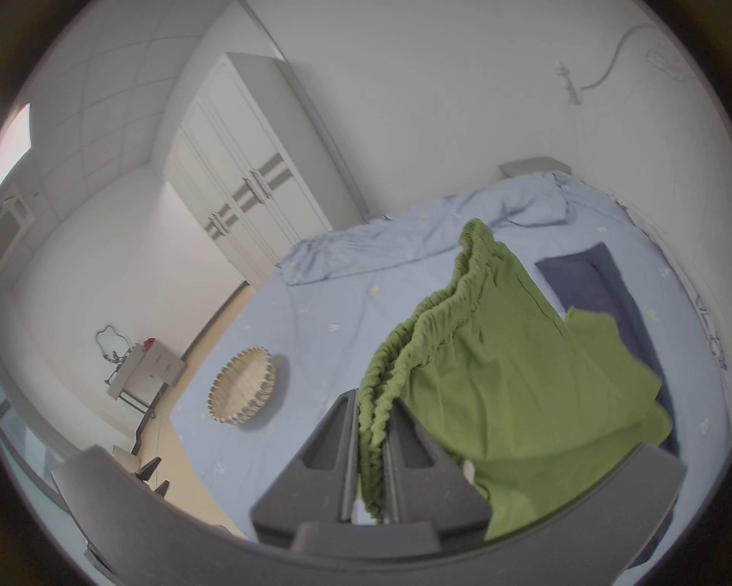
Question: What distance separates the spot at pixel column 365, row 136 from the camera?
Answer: approx. 49.5 in

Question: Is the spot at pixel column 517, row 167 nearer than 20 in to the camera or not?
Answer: nope

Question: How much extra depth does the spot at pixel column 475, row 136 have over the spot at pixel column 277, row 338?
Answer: approx. 11.3 in

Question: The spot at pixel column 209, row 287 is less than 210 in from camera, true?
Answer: yep

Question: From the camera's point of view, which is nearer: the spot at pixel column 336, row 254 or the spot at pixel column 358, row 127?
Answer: the spot at pixel column 336, row 254

